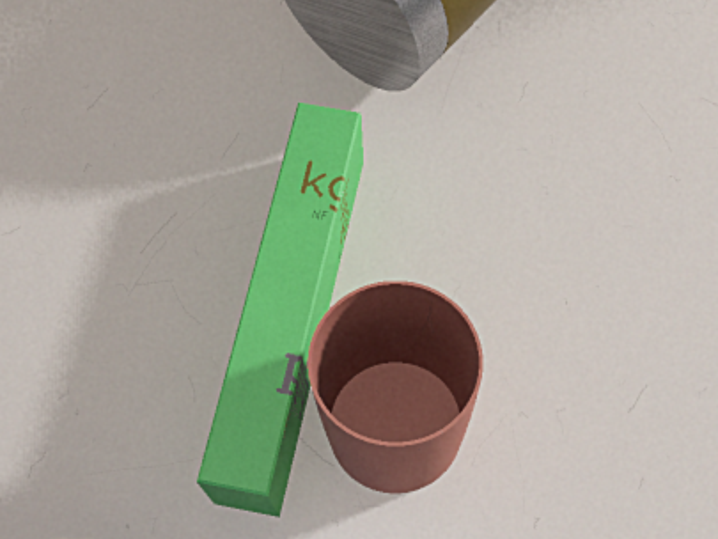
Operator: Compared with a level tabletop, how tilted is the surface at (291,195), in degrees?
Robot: about 0°
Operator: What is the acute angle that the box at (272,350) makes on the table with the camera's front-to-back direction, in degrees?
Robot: about 16°
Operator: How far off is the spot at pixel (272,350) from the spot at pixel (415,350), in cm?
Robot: about 5 cm
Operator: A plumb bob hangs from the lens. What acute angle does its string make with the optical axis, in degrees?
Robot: about 25°
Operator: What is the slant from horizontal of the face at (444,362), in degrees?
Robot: about 88°
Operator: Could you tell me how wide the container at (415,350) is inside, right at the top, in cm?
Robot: about 5 cm
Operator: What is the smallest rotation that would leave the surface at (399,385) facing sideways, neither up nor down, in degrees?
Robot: about 90°
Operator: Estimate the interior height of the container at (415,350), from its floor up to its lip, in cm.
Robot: about 6 cm
